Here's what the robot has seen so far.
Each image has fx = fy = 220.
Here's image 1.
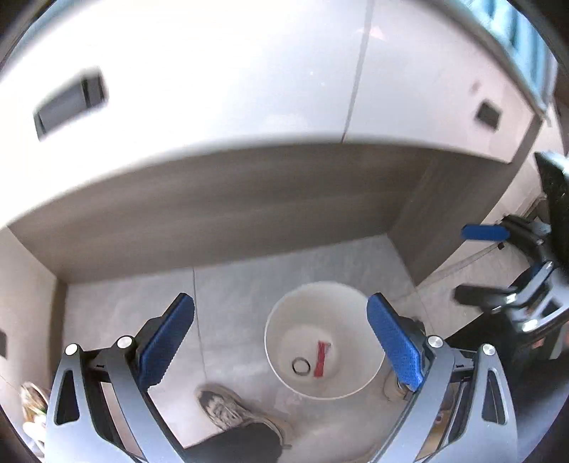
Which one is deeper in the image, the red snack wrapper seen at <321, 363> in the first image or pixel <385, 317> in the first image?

the red snack wrapper seen at <321, 363> in the first image

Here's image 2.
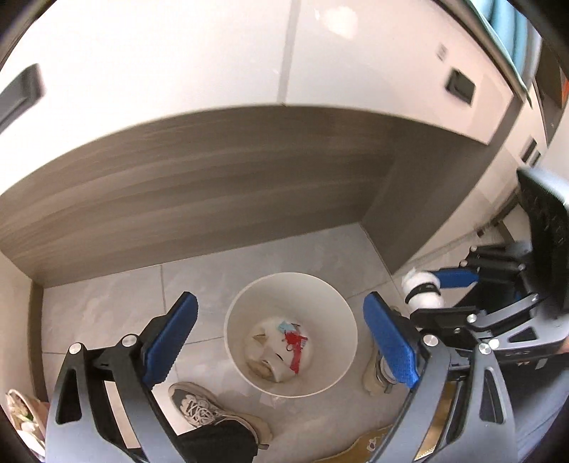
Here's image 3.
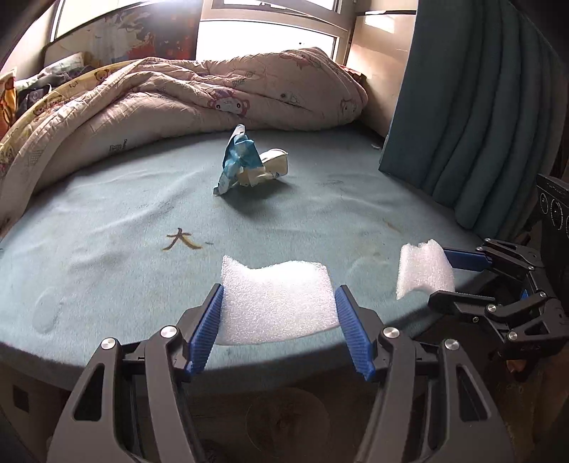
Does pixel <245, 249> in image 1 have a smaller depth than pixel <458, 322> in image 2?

no

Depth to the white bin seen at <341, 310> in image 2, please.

0.411 m

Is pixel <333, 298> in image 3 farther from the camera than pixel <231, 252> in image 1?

no

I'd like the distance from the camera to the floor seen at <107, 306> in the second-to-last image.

0.555 m

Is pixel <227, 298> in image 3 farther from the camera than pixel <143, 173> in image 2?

no

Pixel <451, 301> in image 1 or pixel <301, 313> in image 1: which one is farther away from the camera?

pixel <451, 301> in image 1

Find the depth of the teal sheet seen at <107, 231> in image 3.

0.218 m

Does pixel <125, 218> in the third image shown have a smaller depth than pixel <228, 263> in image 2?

yes

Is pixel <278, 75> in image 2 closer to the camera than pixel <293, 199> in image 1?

yes

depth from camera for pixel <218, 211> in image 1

0.538 m

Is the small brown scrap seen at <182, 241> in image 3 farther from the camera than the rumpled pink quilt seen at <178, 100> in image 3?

no

